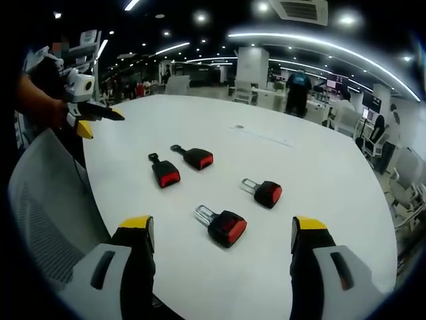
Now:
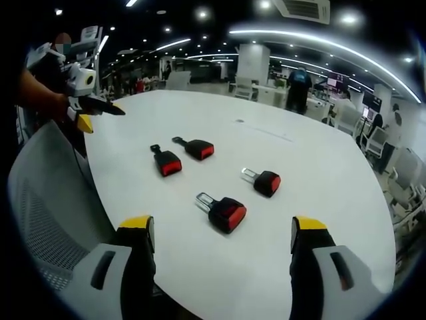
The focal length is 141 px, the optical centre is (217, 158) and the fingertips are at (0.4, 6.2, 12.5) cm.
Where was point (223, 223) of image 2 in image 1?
[223, 238]
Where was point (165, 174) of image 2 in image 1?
[163, 185]
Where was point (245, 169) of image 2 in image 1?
[246, 179]
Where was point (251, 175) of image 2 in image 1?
[251, 185]
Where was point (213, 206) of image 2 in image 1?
[213, 220]
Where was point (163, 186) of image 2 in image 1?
[161, 197]
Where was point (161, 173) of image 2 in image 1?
[159, 184]
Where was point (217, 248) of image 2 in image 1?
[217, 261]
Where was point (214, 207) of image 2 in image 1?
[214, 220]
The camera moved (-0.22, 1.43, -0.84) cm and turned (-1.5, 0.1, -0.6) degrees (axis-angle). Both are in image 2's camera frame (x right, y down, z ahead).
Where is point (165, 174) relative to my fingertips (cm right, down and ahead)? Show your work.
Same point in image 1: (163, 185)
Lens distortion: small
With the camera's turn undone = (163, 185) rotated by (1.5, -0.1, 0.6) degrees = (163, 181)
Disparity in y = 181 - 174 = 7 px, too small to triangulate
Depth by eye: about 29.3 cm
Right of the camera: about -11.3 cm
Down from the camera: about 3.4 cm
Offset = (right, down, depth) - fingertips = (-11.3, 3.4, 29.3) - (0.4, 6.2, 12.5) = (-11.7, -2.8, 16.8) cm
Between the fingers? no
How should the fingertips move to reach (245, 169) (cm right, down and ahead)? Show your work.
Same point in image 1: (246, 179)
Lens distortion: small
With the camera's turn undone = (246, 179) rotated by (1.5, -0.1, 0.6) degrees = (245, 176)
Disparity in y = 176 - 169 = 7 px, too small to triangulate
Depth by eye: about 33.9 cm
Right of the camera: about 7.0 cm
Down from the camera: about 2.7 cm
Offset = (right, down, depth) - fingertips = (7.0, 2.7, 33.9) - (0.4, 6.2, 12.5) = (6.6, -3.5, 21.4) cm
Between the fingers? no
